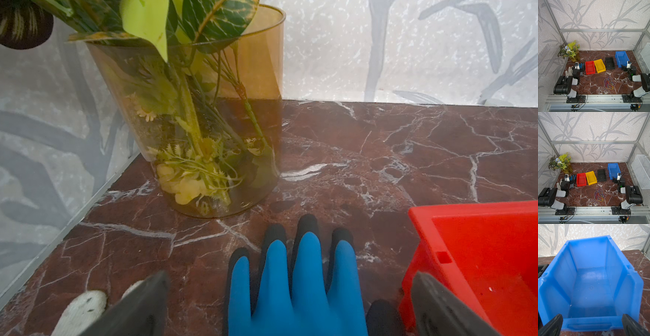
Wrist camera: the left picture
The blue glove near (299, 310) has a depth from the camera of 18 cm.
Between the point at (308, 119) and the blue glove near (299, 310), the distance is 28 cm.
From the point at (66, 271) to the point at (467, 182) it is 41 cm.
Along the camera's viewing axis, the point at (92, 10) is 13 cm out.
